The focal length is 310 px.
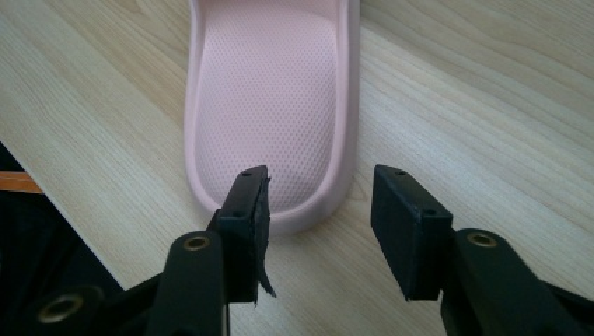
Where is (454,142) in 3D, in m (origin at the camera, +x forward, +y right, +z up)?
(0.161, 0.084, 0.014)

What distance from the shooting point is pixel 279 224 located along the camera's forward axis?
0.439 ft

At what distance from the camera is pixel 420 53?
177 mm

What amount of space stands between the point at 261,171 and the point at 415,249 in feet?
0.166

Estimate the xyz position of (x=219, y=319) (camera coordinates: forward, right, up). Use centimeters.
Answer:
(4.9, -1.2, -2.4)

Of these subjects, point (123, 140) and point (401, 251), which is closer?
point (401, 251)

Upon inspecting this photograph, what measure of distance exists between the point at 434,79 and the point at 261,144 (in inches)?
4.26

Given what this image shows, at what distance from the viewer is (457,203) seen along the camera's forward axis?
0.502 feet

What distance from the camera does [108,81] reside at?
19.5 cm

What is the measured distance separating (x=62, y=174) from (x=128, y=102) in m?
0.057

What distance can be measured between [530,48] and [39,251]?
1.251 ft

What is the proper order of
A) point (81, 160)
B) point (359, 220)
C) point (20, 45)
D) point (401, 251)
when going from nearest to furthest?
point (401, 251) → point (359, 220) → point (81, 160) → point (20, 45)

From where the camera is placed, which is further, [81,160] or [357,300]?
[81,160]

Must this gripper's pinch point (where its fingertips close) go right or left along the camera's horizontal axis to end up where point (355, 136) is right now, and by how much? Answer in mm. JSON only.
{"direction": "right", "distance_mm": 21}

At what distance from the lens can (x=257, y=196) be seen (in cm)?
8.3

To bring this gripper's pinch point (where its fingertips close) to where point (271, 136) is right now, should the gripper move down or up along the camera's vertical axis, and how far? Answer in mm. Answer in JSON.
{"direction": "up", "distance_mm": 21}

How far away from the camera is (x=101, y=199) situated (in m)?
0.174

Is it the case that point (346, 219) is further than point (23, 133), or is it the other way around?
point (23, 133)

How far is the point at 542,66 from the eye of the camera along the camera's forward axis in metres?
0.167

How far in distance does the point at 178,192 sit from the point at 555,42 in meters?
0.228

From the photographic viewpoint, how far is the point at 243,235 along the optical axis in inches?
2.84

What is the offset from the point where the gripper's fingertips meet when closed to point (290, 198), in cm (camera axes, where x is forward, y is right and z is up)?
(2.0, -1.1, -0.7)

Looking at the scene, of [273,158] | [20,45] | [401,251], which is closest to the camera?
[401,251]

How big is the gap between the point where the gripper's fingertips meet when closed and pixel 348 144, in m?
0.040

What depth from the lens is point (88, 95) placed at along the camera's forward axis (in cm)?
19.4

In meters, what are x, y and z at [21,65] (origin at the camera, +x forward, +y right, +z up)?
(0.206, -0.187, 0.070)

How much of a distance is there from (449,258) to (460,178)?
10.1cm
